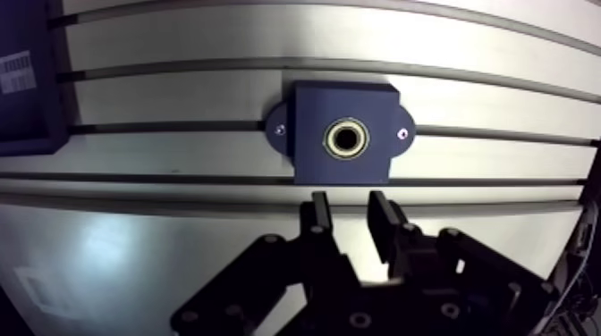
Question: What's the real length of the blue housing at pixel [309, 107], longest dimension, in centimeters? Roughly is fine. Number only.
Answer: 12

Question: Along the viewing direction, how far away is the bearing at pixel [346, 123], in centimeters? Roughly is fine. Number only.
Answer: 24

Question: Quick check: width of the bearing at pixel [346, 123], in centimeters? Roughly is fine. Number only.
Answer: 3

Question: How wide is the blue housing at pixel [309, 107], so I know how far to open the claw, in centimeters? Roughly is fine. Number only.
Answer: 8

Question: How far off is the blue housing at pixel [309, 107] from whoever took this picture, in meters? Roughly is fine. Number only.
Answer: 0.24

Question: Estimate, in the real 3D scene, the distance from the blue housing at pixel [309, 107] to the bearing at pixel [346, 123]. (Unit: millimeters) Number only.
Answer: 29

